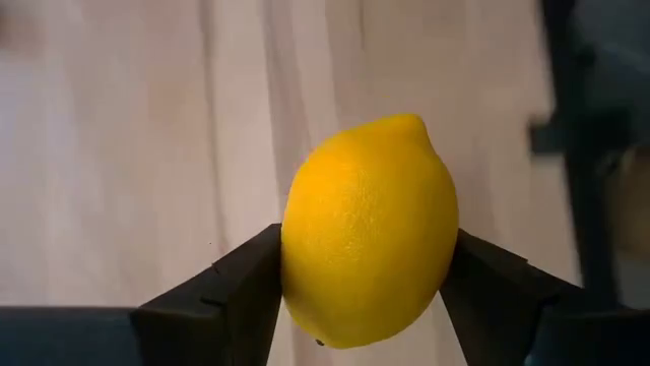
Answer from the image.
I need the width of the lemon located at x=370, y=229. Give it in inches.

1.8 inches

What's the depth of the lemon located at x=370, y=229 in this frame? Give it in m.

0.077 metres

